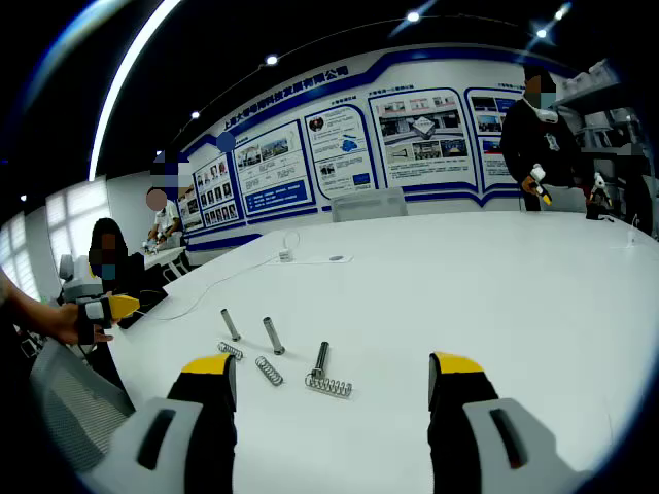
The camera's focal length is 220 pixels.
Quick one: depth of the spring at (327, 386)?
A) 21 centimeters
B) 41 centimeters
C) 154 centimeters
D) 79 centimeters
A
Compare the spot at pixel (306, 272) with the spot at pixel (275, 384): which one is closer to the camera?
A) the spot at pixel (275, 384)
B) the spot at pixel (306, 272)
A
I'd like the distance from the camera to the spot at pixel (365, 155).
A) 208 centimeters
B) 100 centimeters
A
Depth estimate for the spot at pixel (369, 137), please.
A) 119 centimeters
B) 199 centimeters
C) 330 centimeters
B
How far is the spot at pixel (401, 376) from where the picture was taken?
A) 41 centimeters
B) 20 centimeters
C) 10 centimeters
B
